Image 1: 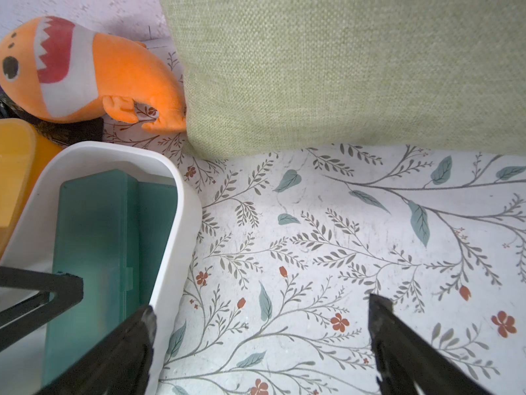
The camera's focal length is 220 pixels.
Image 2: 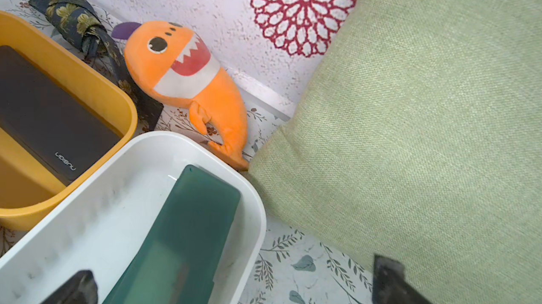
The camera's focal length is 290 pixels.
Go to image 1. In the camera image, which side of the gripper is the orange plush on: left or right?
Left.
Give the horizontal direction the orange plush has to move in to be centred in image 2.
Right.
